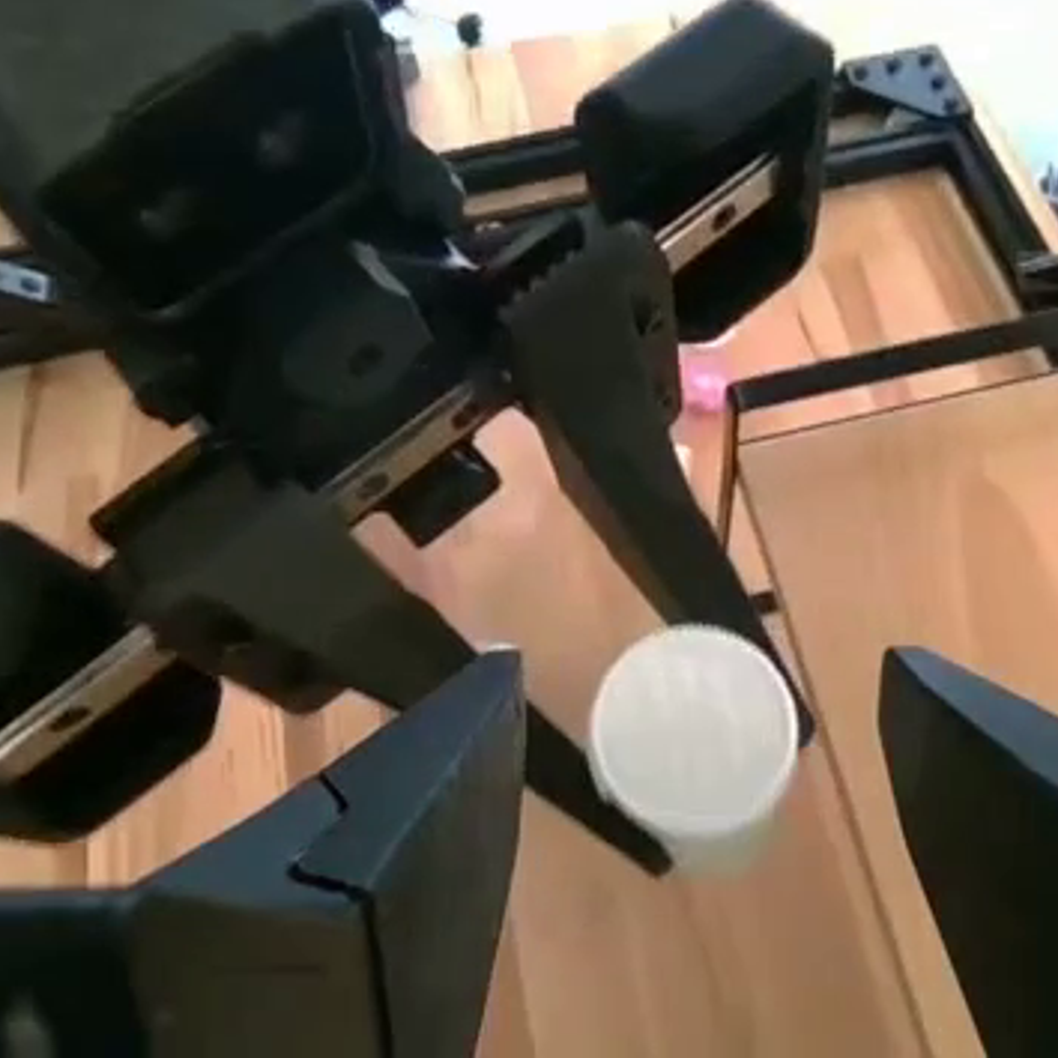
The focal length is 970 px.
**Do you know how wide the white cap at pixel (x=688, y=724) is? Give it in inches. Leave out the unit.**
1.0

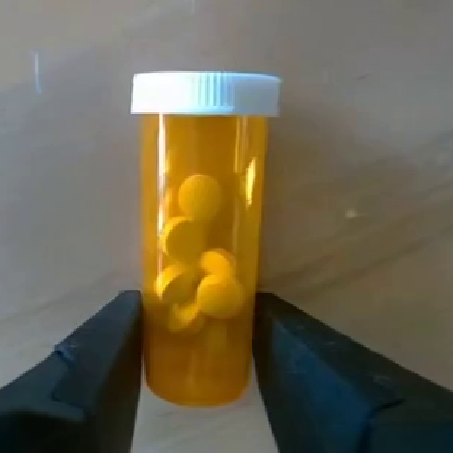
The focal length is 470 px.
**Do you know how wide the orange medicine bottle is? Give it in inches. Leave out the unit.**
0.9

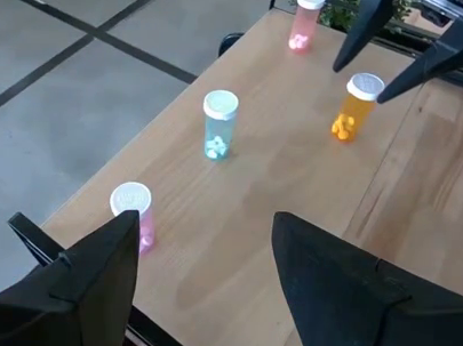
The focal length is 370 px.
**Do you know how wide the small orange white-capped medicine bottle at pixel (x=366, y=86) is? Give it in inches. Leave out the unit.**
0.9

